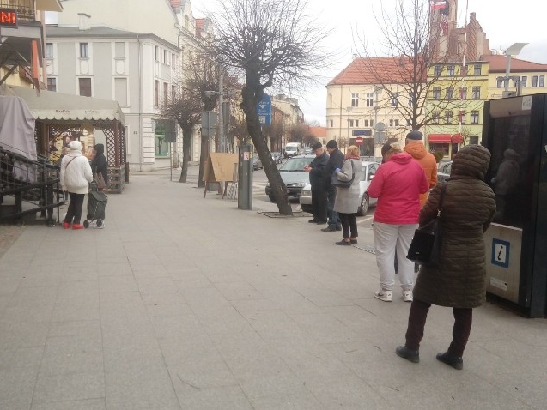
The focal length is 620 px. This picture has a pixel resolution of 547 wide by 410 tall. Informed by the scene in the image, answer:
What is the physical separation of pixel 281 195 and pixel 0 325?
34.0ft

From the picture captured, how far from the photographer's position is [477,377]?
459cm

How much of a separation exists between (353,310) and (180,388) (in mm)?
2586

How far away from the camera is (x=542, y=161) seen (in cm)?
596

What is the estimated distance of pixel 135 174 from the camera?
147 ft

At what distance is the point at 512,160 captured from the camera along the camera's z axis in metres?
6.31

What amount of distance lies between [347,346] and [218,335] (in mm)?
1105

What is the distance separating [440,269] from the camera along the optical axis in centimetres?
464

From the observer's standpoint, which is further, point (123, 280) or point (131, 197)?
point (131, 197)

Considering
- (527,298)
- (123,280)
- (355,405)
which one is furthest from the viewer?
(123,280)

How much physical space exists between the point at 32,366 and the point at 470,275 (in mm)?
3289

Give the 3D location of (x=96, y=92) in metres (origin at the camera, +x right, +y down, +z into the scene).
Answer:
(-14.91, -9.52, 51.98)

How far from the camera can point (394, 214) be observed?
21.4ft

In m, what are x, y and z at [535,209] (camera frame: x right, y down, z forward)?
(2.49, 0.05, 5.98)

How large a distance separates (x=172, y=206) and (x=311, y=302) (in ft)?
38.6

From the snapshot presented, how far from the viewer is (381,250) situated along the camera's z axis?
669 centimetres

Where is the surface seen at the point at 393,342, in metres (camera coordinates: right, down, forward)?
(1.02, 1.17, 5.32)

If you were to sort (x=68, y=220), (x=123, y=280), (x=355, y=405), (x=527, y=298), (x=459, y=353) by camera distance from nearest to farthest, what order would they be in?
(x=355, y=405) < (x=459, y=353) < (x=527, y=298) < (x=123, y=280) < (x=68, y=220)

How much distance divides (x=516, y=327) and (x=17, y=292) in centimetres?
521

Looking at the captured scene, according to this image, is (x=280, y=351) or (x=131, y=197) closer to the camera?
(x=280, y=351)

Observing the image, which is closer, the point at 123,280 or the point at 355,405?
the point at 355,405

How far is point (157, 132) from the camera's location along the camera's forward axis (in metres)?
53.0

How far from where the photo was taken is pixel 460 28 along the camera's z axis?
3018 cm
